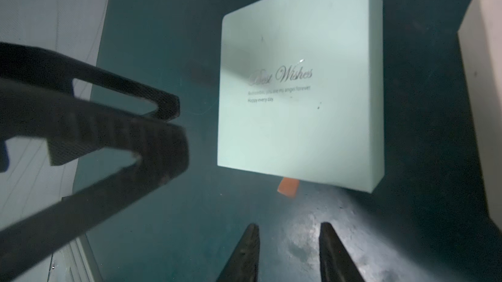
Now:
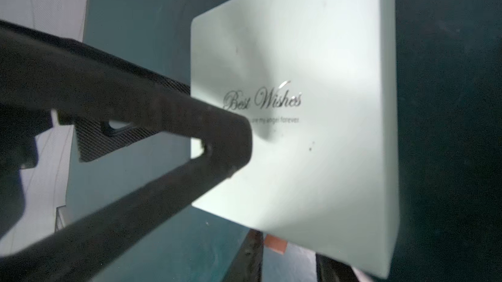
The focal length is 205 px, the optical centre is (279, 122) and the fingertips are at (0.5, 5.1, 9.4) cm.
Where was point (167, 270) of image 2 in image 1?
[180, 243]
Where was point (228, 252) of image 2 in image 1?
[240, 217]
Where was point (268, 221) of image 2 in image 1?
[284, 166]
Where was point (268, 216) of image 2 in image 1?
[285, 162]
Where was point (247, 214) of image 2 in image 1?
[266, 164]
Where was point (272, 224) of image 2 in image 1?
[287, 168]
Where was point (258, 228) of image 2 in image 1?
[276, 173]
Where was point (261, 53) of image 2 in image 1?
[281, 42]
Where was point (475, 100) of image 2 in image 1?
[439, 79]
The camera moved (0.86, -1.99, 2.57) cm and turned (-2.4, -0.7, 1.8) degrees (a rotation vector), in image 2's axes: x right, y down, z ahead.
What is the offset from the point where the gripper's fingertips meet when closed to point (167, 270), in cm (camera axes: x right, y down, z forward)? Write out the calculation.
Match in image 1: (180, 243)
Lens distortion: small
Corrected for the turn = (180, 243) rotated by (2.4, 0.7, -1.8) degrees = (189, 234)
Disparity in y = 234 − 270 = -36 px
Pixels from centre = 234 − 122 = 112 px
Depth = (focal length × move down − pixels from centre × move ahead) / disparity = (205 × (-1.99) − 112 × 2.57) / (-36) = (-407.95 − 287.84) / (-36) = -695.79 / (-36) = 19.3 cm
Right of the camera ≈ -10.6 cm
Down from the camera ≈ 13.1 cm
Offset = (right, down, depth) − fingertips = (-10.6, 13.1, 19.3) − (0.5, 5.1, 9.4) = (-11.1, 8.0, 9.9) cm
Is that point where the fingertips would close? no
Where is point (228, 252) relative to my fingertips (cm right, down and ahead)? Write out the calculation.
Match in image 1: (240, 217)
Lens distortion: small
Corrected for the turn = (240, 217) rotated by (2.4, 0.7, -1.8) degrees = (246, 208)
Disparity in y = 208 − 252 = -44 px
Pixels from centre = 208 − 122 = 86 px
Depth = (focal length × move down − pixels from centre × move ahead) / disparity = (205 × (-1.99) − 86 × 2.57) / (-44) = (-407.95 − 221.02) / (-44) = -628.97 / (-44) = 14.3 cm
Right of the camera ≈ -3.6 cm
Down from the camera ≈ 8.5 cm
Offset = (right, down, depth) − fingertips = (-3.6, 8.5, 14.3) − (0.5, 5.1, 9.4) = (-4.1, 3.4, 4.9) cm
Is that point where the fingertips would close? no
